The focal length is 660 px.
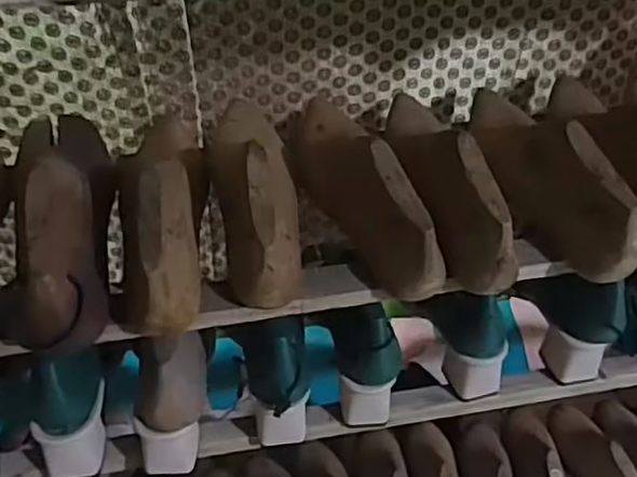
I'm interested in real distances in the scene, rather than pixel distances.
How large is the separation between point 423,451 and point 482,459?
0.212 feet

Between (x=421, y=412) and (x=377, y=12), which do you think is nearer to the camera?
(x=421, y=412)

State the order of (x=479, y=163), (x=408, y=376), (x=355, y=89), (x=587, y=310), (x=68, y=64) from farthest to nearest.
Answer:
(x=408, y=376), (x=355, y=89), (x=68, y=64), (x=587, y=310), (x=479, y=163)

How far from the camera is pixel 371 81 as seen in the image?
78.1 cm

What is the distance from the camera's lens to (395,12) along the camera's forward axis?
0.734m

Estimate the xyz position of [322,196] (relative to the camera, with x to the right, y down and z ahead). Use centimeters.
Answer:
(0.3, -3.6, 56.4)

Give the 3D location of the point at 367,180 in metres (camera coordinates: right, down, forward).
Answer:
(0.038, -0.044, 0.502)

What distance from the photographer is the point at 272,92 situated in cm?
76.5

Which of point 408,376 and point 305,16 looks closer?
point 305,16

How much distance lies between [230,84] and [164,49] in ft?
0.268

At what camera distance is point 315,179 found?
0.571 meters

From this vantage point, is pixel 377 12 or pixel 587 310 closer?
pixel 587 310

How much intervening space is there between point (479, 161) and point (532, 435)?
1.147 ft

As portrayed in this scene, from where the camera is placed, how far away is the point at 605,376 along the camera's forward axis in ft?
2.252

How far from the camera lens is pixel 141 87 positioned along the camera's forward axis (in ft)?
2.414

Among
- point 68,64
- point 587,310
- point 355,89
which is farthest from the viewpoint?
point 355,89

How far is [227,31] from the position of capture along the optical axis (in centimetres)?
70.9

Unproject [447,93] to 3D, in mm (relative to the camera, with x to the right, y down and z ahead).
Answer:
(161, -181, 817)

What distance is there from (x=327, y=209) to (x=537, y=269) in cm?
18.0

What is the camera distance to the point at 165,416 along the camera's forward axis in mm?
546

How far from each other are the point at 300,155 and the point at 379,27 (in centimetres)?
23.0

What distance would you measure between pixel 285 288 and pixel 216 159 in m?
0.157

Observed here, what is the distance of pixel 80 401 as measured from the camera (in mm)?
568
